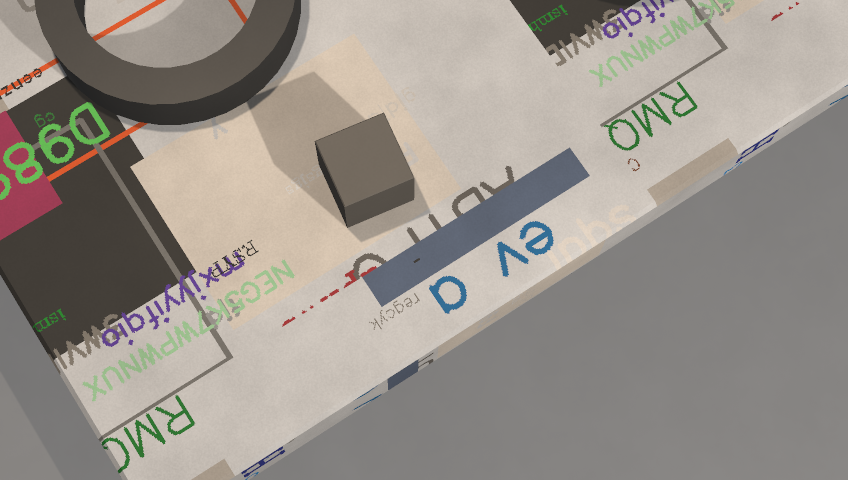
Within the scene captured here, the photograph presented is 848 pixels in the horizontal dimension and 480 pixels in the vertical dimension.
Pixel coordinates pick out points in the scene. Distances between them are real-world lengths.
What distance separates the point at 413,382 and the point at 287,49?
34.89 inches

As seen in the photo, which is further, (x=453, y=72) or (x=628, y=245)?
(x=628, y=245)

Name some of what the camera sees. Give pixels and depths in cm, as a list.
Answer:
- cube [365,170]: 59.8 cm

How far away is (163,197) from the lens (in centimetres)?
62.5

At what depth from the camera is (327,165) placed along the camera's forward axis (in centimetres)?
59.8

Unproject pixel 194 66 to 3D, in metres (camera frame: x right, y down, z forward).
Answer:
(-0.092, -0.070, 0.615)

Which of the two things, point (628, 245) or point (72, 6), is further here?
point (628, 245)

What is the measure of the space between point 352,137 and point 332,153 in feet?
0.034

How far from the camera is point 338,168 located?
0.598 meters

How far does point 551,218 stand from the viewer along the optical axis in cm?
62.4

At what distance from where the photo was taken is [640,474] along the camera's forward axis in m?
1.472

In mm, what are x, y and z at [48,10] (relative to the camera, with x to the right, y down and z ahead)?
(-153, -93, 621)

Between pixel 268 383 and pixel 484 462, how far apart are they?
0.892m

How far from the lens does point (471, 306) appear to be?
0.614 meters

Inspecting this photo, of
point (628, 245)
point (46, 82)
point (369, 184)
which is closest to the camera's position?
point (369, 184)

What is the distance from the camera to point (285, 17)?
24.46 inches

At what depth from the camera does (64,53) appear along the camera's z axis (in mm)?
616

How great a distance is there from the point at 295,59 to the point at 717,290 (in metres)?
0.955
